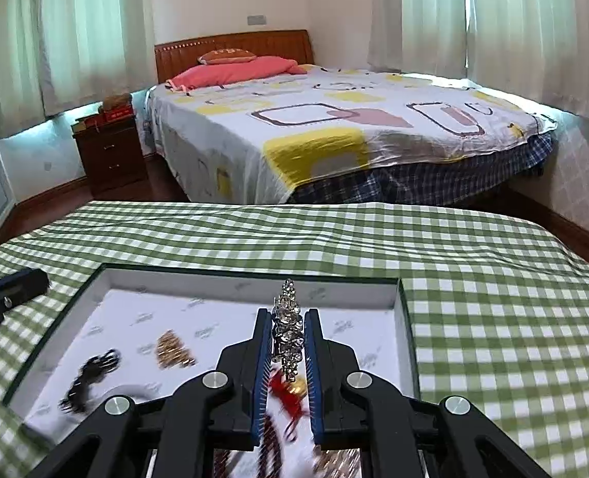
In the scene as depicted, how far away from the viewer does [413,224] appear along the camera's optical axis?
444 mm

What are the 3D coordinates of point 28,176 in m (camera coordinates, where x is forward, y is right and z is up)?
(1.817, -2.097, 0.500)

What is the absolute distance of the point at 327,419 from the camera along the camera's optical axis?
6.4cm

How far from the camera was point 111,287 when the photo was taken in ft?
1.10

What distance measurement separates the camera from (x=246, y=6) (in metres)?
2.14

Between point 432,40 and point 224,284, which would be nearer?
point 224,284

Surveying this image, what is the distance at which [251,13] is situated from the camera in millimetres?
2187

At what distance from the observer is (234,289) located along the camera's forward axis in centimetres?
30.7

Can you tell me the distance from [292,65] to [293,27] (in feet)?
2.52

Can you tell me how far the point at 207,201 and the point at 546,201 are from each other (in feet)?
5.20

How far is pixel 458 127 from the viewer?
2.700 ft

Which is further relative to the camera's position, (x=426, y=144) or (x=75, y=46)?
(x=75, y=46)

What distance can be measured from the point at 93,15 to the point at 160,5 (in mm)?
539

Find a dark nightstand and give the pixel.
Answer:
[111,157]

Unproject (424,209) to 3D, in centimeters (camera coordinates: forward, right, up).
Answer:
(46.6, 20.3, 4.6)

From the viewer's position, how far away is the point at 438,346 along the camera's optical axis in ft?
0.82

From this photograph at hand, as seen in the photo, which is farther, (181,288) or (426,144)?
(426,144)

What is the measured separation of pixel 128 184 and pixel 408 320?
2.21 m
